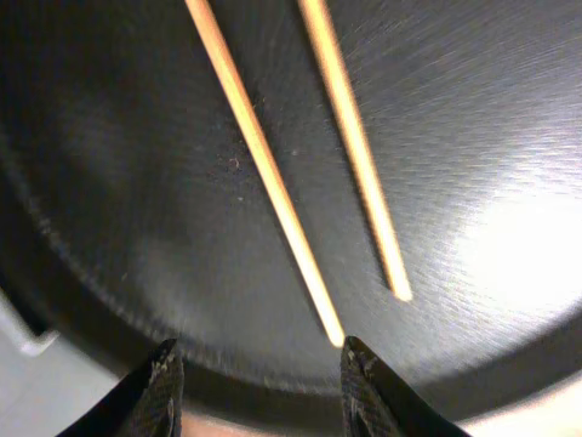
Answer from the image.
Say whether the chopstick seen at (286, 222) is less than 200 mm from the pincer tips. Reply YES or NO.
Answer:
YES.
